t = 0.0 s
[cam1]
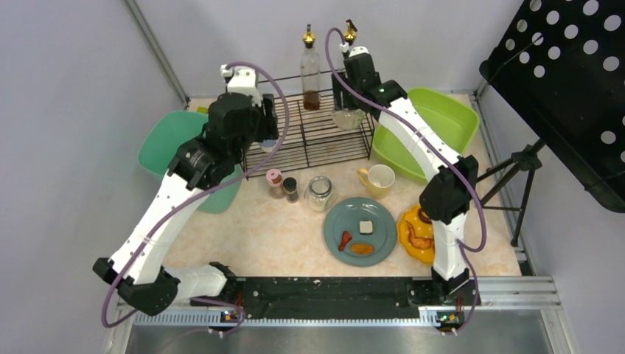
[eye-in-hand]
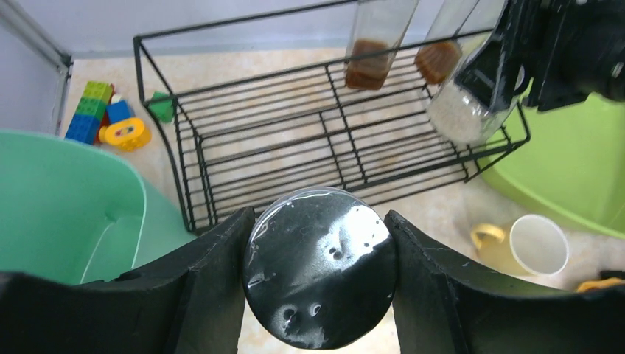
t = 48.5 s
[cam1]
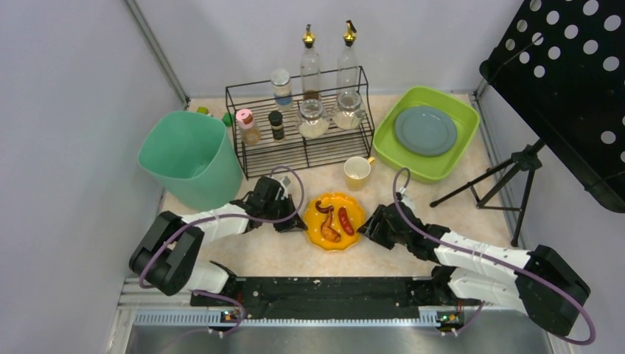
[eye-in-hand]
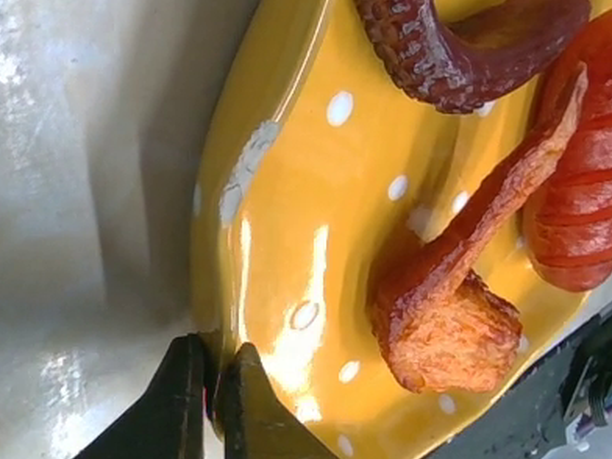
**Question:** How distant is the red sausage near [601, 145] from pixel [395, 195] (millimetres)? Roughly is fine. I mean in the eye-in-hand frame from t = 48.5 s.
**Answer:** About 58 mm

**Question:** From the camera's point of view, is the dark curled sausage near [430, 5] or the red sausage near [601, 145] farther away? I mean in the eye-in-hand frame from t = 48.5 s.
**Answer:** The red sausage

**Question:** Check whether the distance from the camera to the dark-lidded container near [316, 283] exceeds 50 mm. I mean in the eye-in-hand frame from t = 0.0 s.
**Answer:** Yes

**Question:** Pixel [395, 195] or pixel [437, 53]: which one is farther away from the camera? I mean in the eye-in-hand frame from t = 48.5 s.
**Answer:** Pixel [395, 195]

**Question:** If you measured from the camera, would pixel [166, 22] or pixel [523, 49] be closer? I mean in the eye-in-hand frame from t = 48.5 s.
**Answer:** Pixel [166, 22]

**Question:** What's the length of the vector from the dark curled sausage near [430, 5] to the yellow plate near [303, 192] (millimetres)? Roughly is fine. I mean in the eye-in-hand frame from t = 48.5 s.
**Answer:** About 43 mm

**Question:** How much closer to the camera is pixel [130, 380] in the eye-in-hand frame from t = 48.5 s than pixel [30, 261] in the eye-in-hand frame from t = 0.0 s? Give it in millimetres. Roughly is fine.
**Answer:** 238 mm

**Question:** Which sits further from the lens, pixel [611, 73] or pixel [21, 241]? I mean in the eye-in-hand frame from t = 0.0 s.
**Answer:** Pixel [21, 241]

